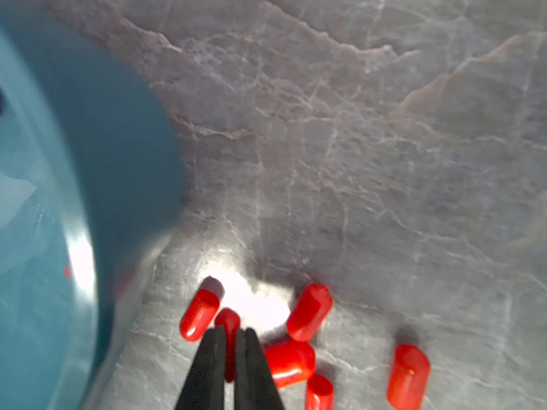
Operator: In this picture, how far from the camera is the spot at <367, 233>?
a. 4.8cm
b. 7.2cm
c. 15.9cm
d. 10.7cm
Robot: d
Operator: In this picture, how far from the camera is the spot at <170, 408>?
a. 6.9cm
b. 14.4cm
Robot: a
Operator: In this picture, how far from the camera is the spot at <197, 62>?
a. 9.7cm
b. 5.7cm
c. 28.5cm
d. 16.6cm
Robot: a
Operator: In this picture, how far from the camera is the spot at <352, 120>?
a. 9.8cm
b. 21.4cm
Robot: a
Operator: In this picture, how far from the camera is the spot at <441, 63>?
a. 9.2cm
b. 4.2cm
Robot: a
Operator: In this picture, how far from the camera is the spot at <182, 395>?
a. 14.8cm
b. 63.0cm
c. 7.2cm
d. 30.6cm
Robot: c
